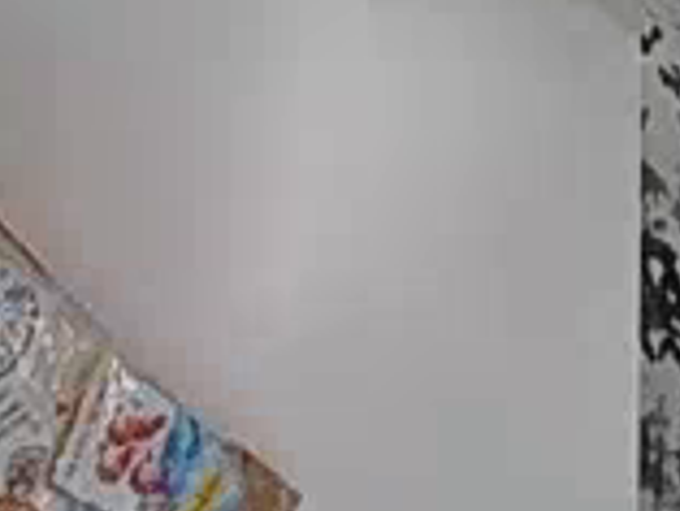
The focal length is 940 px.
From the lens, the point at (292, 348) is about 36.7 cm away.
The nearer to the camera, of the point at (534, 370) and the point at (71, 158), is the point at (71, 158).
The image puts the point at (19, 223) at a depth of 29.8 cm.
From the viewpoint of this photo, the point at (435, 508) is 40.3 cm away.
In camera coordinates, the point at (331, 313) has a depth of 38.3 cm.
